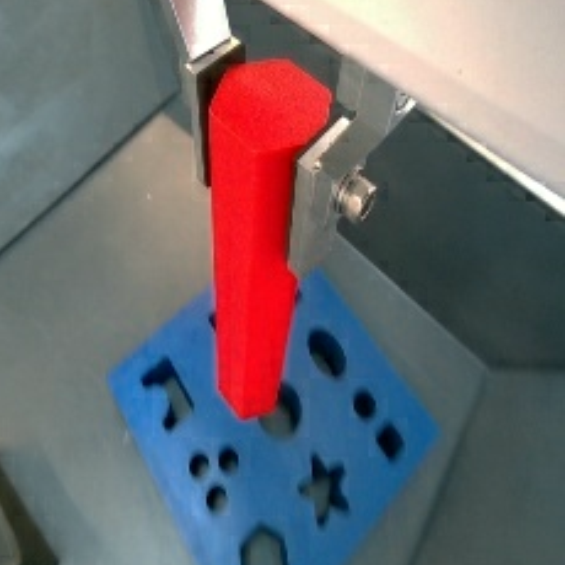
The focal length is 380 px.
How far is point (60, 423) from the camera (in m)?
0.402
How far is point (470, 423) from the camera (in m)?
0.408
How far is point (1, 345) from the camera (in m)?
0.433
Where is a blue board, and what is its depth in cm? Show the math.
Location: (296, 492)
Endpoints: (173, 510), (378, 354)
Size in the image = sqrt((378 - 173)^2 + (510 - 354)^2) = 258 px
Real size ≈ 22.5 cm
Distance = focal length * real size / size in the image = 380 * 22.5 / 258 = 33.1 cm
